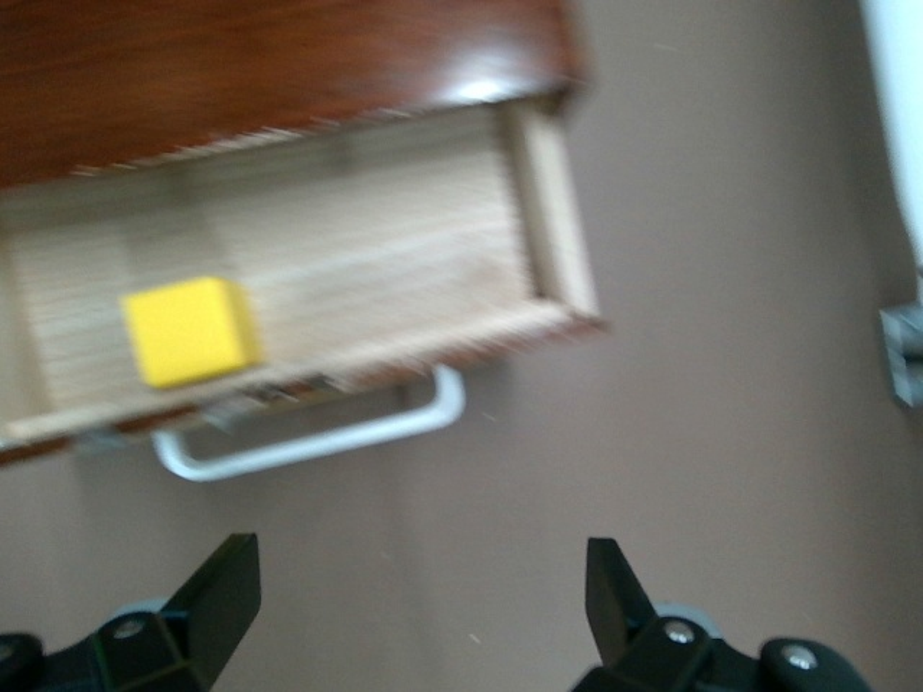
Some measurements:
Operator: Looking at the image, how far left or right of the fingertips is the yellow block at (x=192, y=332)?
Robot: Estimate: 12.5 centimetres left.
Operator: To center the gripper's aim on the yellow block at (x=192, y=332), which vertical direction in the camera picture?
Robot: Should be up.
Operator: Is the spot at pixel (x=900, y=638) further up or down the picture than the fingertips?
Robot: In the picture, the spot at pixel (x=900, y=638) appears further down.
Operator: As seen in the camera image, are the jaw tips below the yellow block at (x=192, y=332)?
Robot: Yes.
